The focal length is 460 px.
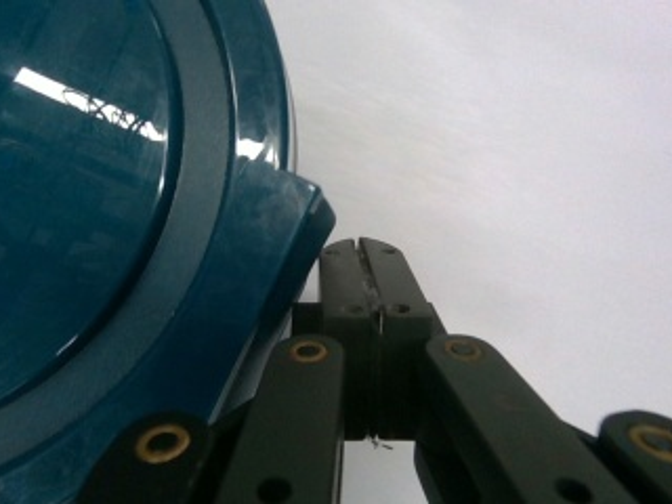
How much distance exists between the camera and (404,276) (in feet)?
0.306

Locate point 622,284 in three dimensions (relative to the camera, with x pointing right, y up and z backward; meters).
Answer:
(0.098, -0.011, -0.159)

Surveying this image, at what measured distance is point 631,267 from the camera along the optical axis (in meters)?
0.160

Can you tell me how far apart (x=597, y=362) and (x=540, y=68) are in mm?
106

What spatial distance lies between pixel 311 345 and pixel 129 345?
0.034m

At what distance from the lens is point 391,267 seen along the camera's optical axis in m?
0.097

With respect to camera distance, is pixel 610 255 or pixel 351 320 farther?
pixel 610 255

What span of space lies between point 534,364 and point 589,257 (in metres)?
0.042

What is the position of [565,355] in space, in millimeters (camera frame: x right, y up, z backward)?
(76, -35, -154)

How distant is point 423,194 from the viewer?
15.9 cm

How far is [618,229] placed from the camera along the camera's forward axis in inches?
6.37

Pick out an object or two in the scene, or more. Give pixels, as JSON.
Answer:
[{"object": "container", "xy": [32, 211]}]

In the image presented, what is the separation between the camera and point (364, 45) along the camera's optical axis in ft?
0.543

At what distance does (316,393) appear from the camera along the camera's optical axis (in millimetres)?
62

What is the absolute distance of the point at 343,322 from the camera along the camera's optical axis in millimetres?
79

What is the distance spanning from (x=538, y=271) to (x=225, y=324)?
0.118 m

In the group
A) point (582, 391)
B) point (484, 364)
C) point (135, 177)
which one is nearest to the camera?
point (484, 364)

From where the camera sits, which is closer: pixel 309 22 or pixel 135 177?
pixel 135 177
